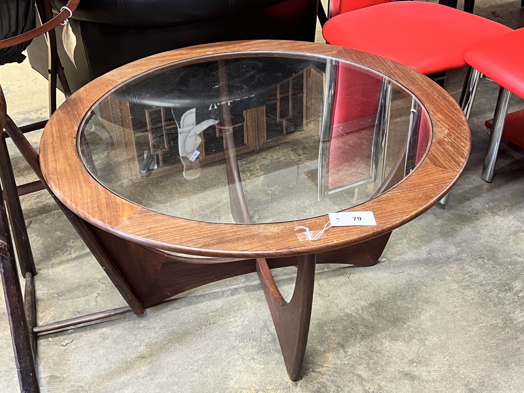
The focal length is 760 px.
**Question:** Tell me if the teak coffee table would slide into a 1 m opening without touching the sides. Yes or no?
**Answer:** Yes

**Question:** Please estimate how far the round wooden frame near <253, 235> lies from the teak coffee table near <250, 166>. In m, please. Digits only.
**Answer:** 0.24

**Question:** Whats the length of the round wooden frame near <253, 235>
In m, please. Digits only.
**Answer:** 0.75

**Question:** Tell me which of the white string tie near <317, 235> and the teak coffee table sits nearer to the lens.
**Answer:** white string tie

